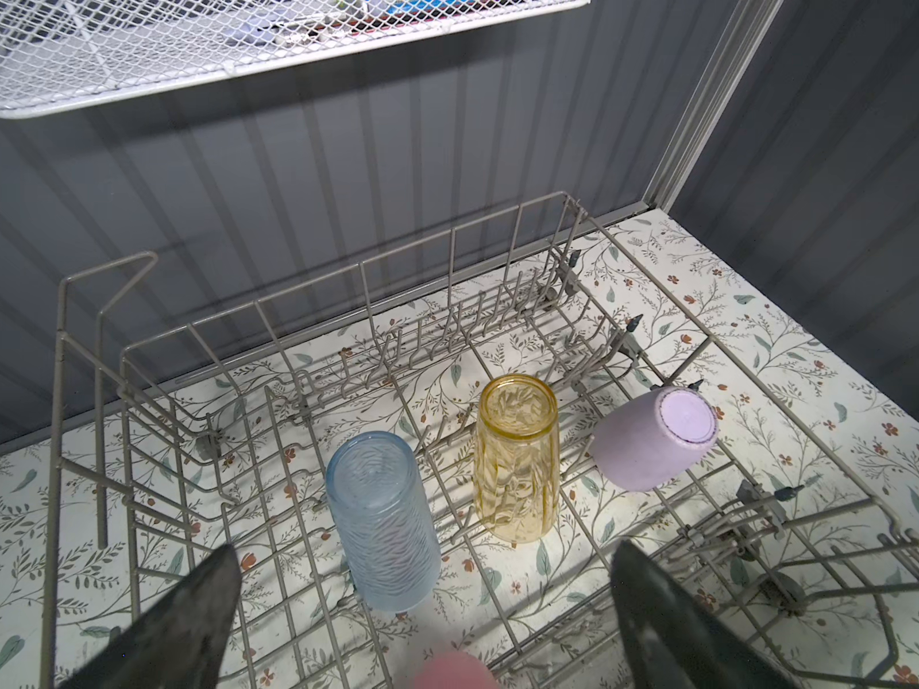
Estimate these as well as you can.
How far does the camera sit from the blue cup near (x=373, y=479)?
26.9 cm.
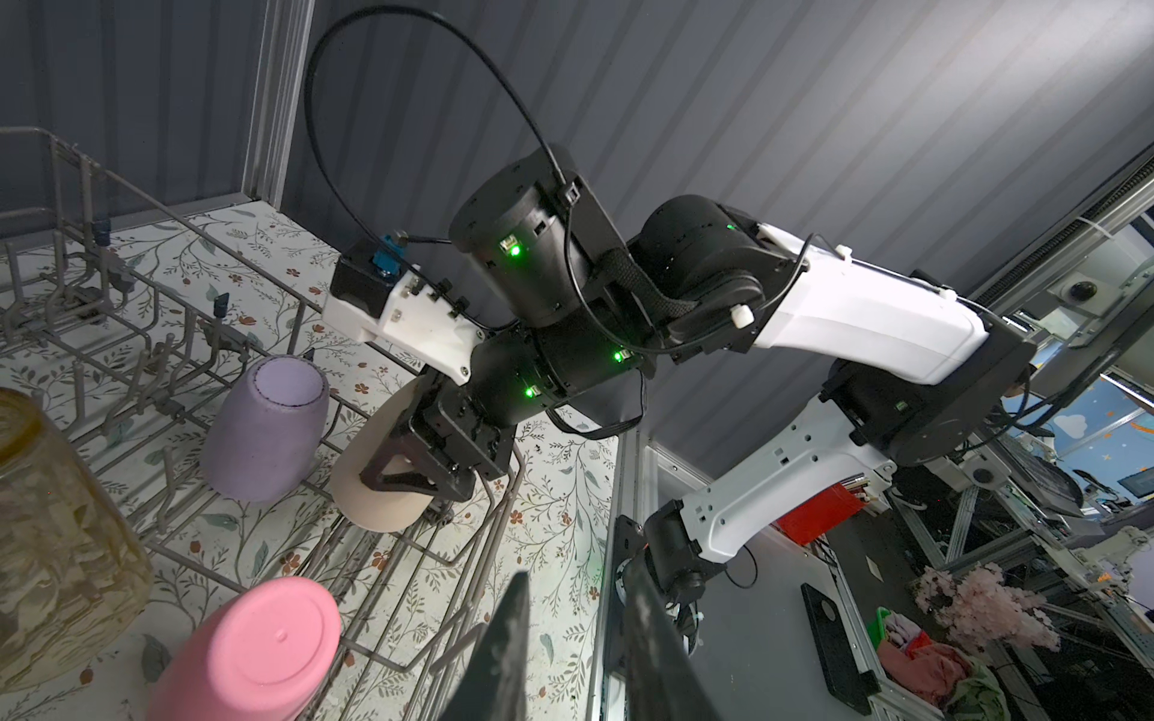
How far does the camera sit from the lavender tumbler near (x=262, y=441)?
29.8 cm.
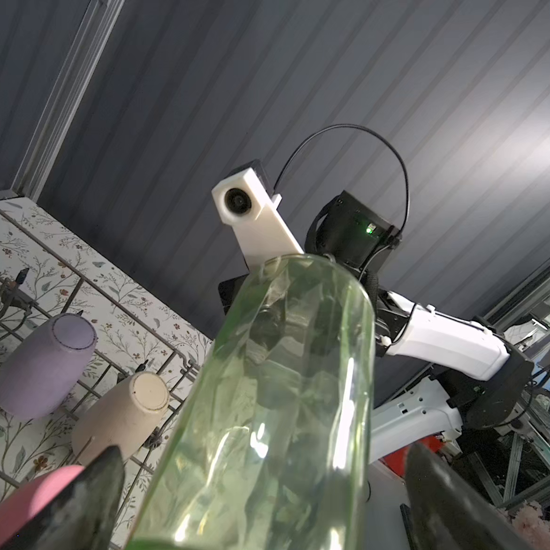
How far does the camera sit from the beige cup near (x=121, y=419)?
34.5 cm.
